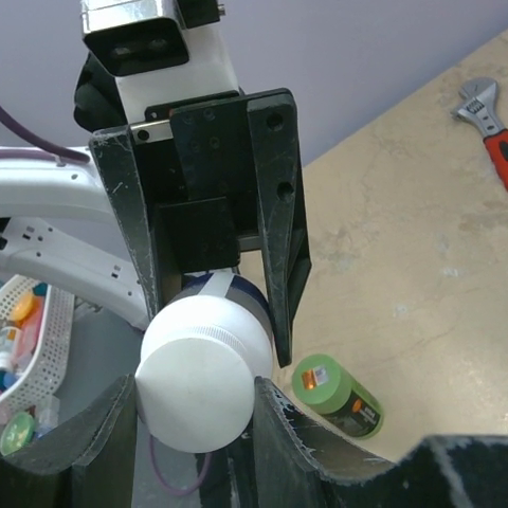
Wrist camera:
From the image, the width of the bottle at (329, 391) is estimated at 4.5 cm.
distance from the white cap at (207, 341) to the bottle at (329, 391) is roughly 30.8 cm
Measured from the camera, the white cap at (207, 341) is 14.1 cm away.
